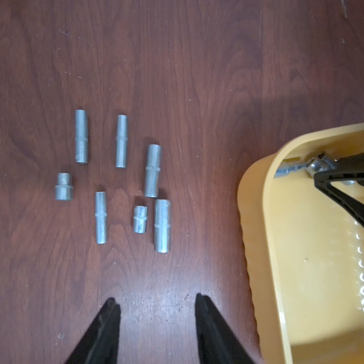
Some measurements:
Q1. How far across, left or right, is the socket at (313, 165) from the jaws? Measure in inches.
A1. Right by 6.3 in.

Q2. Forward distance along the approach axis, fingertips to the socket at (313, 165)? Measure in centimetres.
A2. 13.7 cm.

